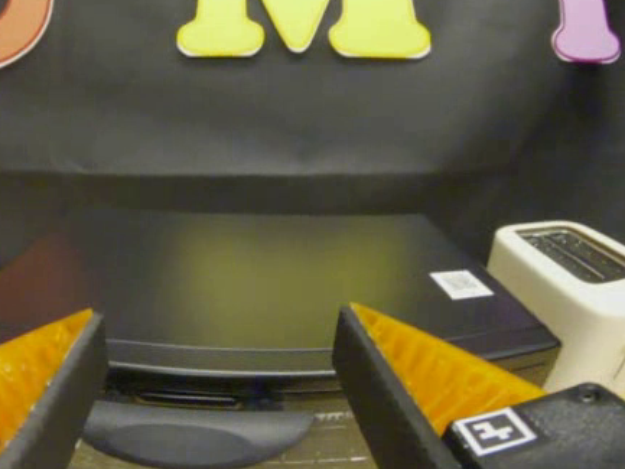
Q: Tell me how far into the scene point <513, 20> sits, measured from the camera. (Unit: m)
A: 0.60 m
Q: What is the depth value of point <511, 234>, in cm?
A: 45 cm
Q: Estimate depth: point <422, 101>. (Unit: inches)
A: 24 in
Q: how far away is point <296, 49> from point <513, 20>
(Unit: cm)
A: 34 cm
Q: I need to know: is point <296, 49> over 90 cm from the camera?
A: no
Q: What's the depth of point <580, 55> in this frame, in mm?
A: 623 mm
